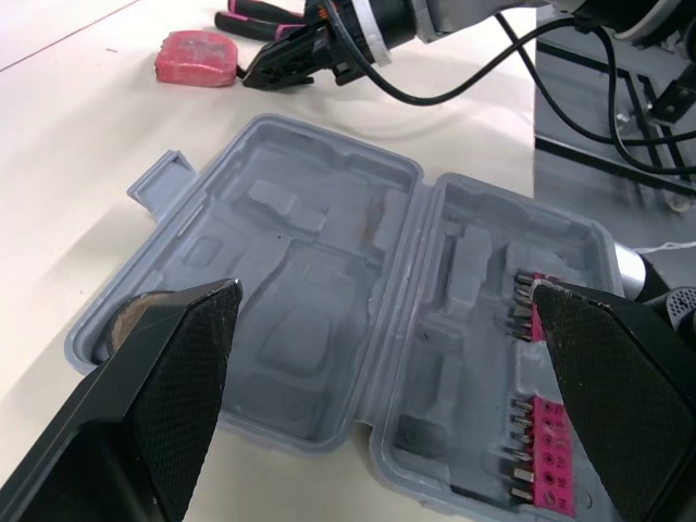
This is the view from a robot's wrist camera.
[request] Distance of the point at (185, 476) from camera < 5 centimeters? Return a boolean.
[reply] false
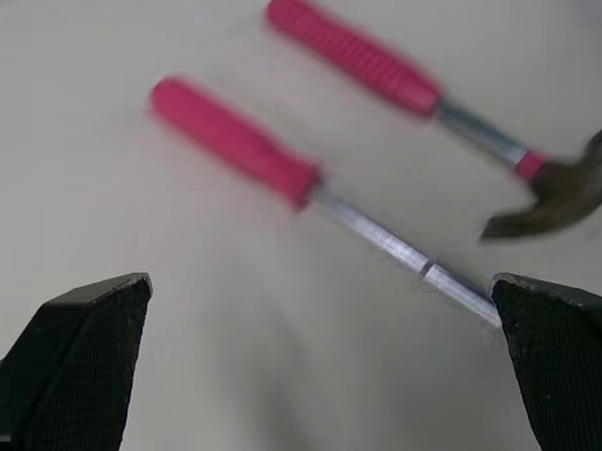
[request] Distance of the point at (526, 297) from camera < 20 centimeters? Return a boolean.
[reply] true
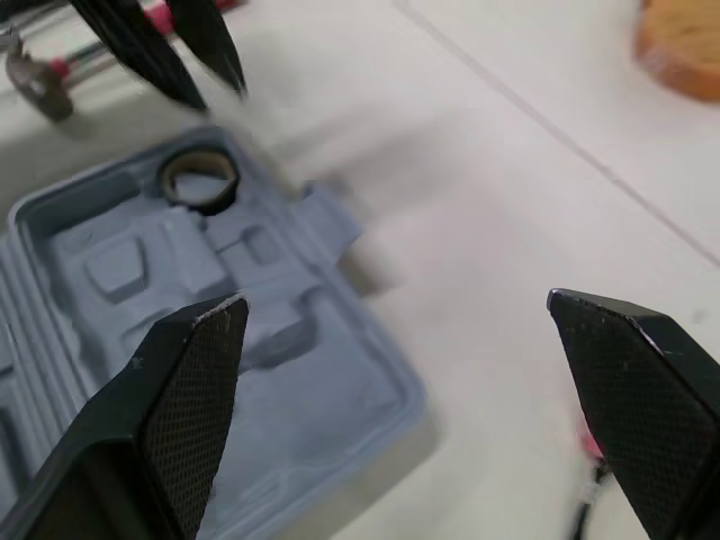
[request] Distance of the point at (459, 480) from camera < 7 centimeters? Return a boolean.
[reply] false
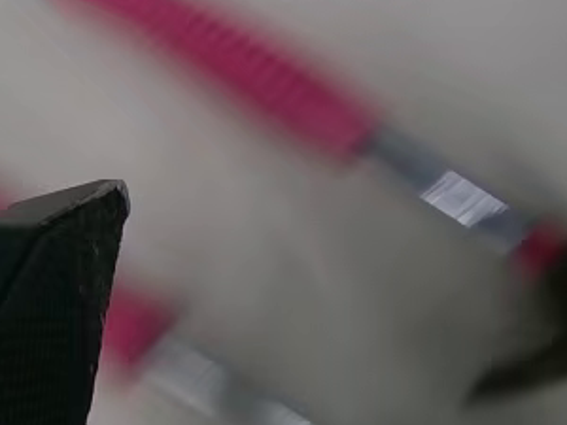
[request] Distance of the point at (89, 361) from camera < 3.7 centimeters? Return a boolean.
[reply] false
